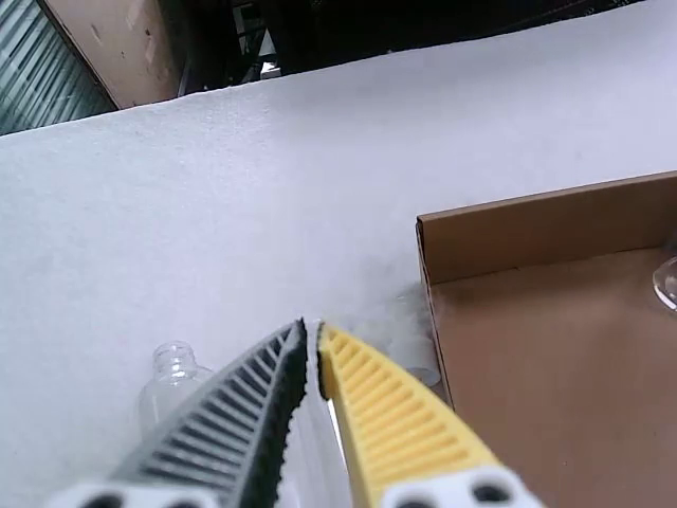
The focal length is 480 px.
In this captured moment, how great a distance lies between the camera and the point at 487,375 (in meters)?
0.238

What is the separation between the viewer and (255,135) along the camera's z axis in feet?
1.289

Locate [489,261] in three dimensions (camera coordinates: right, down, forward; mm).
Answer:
(87, 6, 264)

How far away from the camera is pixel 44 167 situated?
0.406 m

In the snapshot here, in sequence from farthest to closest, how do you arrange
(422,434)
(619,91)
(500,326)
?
1. (619,91)
2. (500,326)
3. (422,434)

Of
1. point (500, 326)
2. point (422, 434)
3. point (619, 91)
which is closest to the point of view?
point (422, 434)

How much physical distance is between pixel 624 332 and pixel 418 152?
180 mm

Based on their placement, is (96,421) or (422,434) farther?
(96,421)

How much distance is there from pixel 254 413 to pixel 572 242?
0.218 metres

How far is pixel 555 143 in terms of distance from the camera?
340 mm

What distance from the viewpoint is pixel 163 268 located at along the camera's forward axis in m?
0.324

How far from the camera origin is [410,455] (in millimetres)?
88

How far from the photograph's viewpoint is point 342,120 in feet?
1.279

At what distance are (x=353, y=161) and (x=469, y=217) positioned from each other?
0.472 feet

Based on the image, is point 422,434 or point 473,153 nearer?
point 422,434

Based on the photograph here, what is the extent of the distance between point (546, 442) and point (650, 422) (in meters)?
0.047

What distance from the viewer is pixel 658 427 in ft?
0.702

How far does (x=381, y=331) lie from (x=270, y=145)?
0.193m

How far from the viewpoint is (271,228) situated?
0.331m

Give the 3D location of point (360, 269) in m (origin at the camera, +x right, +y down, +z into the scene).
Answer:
(0.019, 0.011, 0.298)

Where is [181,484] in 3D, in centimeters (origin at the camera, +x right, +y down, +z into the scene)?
(-2.5, 3.9, 8.0)

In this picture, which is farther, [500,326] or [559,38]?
[559,38]

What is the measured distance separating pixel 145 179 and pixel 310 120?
14.0 centimetres
